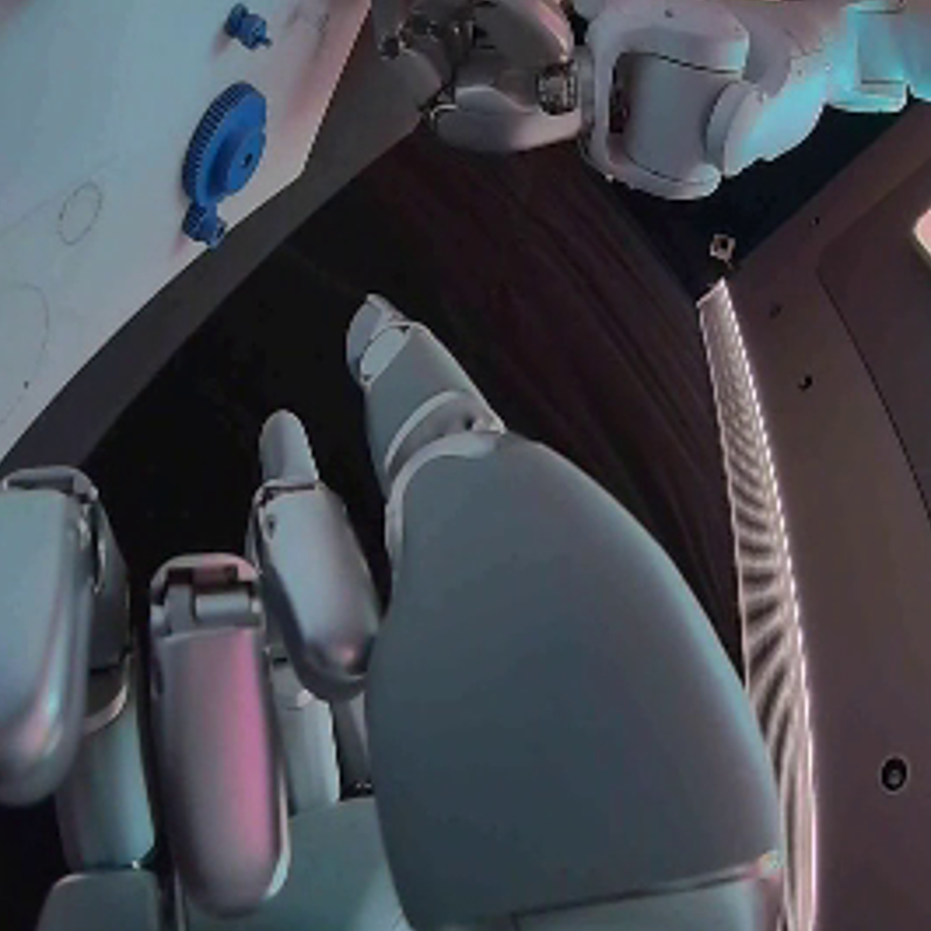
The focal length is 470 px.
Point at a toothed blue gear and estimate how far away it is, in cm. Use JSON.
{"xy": [225, 148], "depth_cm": 20.4}
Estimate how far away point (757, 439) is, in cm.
171.7
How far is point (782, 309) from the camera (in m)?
1.952
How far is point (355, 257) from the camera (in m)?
0.868
